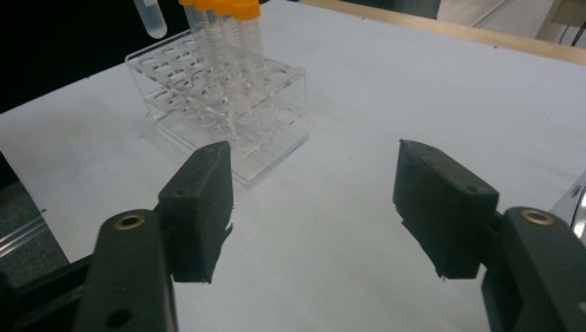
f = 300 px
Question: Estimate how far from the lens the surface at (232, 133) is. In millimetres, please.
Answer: 213 mm

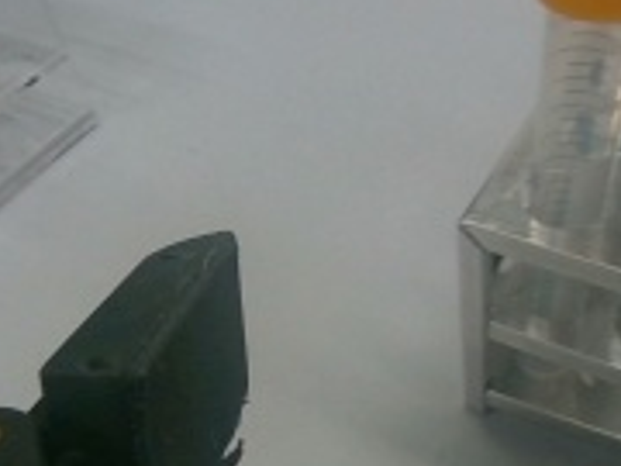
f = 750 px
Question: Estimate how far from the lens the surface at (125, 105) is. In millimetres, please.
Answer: 333 mm

